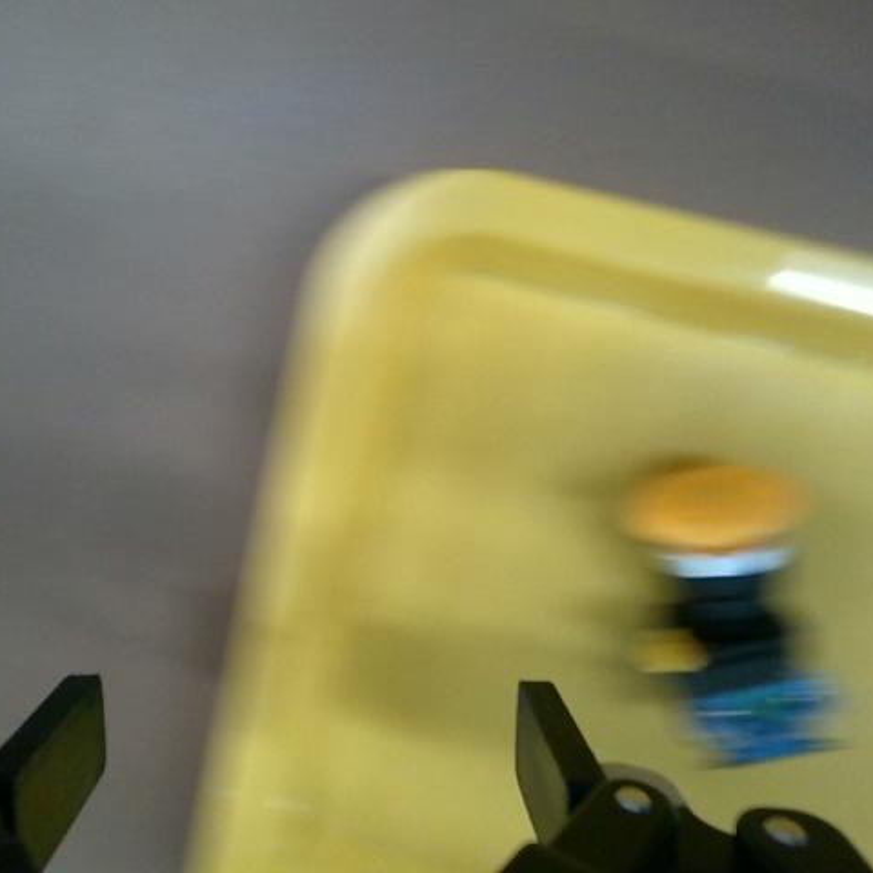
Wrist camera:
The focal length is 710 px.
[request] Suppose another picture is butted against this photo's right edge. Is the yellow button located at <672, 652> nearer that shared border than the opposite edge?
[reply] yes
[request] Which vertical rule-of-thirds line is the yellow button located at <672, 652> farther from: left or right?
[reply] left
